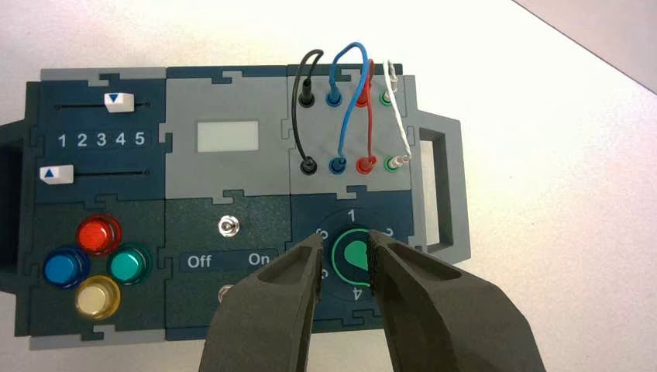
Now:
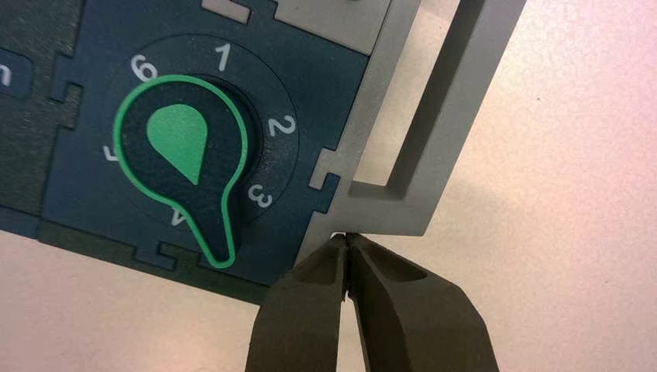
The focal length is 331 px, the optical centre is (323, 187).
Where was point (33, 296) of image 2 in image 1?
hidden
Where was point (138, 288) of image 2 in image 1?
hidden
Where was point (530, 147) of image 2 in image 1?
[526, 249]
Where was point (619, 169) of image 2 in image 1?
[582, 271]
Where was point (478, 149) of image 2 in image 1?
[494, 245]
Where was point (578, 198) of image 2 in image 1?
[558, 286]
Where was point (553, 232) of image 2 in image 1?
[543, 308]
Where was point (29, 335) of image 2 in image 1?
hidden
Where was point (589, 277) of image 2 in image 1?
[570, 346]
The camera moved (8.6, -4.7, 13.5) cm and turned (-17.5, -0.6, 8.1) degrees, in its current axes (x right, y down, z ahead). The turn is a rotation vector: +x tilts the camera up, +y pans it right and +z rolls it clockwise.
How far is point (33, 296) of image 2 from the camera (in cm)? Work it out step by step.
In image 1: hidden, so can't triangulate
Estimated depth ≈ 22.2 cm
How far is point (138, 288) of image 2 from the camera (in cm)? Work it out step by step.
In image 1: hidden, so can't triangulate
Estimated depth ≈ 22.4 cm
